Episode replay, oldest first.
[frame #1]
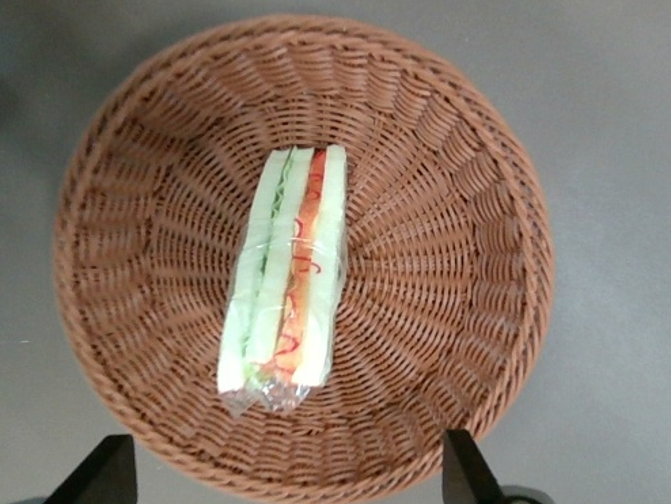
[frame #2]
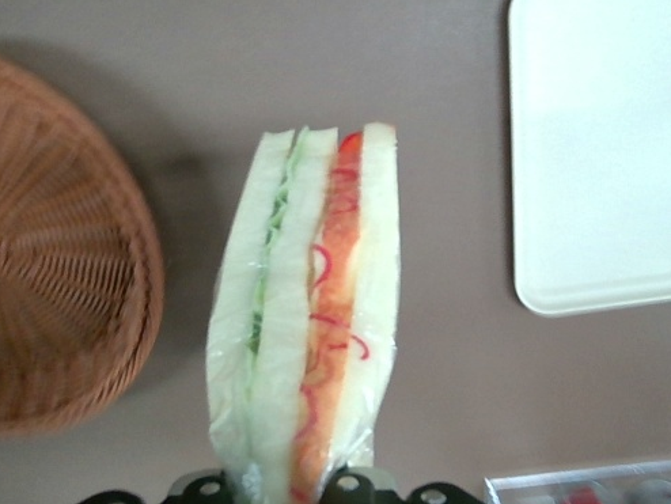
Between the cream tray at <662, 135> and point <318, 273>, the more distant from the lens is the cream tray at <662, 135>.
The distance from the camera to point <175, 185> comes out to 41.4 centimeters.
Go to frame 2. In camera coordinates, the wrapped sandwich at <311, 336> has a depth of 13.8 centimeters.
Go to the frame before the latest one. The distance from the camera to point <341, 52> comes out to 28.9 centimeters.
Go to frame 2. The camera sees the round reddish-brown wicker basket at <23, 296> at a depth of 43.3 centimeters.
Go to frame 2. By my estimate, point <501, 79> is 38.4 centimeters from the camera.
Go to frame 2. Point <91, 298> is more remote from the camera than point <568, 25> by 6.1 centimeters.
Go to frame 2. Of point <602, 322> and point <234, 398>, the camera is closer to point <234, 398>.
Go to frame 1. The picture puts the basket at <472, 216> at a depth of 33.3 centimeters.
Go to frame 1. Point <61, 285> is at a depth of 32.6 centimeters.
